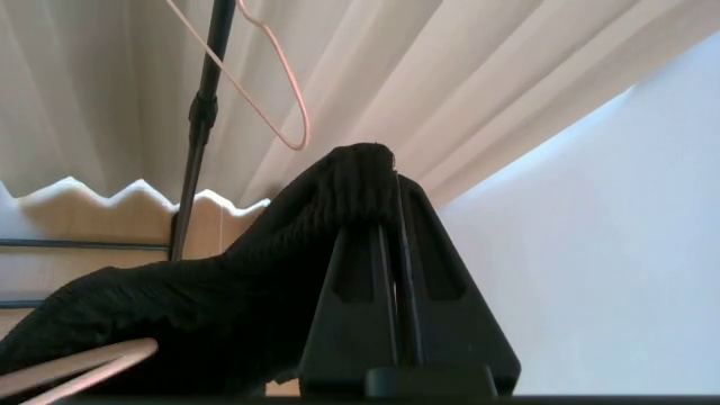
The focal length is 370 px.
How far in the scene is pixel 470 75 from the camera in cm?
79.7

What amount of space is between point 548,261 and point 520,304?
0.171m

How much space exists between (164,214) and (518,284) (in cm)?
117.9

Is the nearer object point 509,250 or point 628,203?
point 628,203

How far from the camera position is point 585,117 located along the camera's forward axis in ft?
3.337

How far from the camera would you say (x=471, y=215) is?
1376mm

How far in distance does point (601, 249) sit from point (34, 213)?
157.2 centimetres

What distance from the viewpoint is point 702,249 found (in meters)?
0.774

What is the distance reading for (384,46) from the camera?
717 millimetres

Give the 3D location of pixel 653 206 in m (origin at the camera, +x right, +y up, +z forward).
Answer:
(0.716, -0.001, 0.859)

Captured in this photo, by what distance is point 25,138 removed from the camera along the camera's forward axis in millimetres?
871

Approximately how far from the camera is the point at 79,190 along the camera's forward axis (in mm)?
1092

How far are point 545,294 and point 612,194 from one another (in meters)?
0.345

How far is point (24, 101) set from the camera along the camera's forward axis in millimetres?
781

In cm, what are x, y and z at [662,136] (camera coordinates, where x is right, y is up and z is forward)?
(73.4, 16.7, 85.3)

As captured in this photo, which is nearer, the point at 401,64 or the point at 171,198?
the point at 401,64

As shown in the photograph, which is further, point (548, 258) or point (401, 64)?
point (548, 258)

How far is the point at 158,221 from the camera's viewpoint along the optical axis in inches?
46.03

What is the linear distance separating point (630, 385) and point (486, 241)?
22.33 inches

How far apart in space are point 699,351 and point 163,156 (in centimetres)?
139.0

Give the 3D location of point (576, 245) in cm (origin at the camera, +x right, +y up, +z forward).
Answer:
(62.0, -11.3, 101.0)
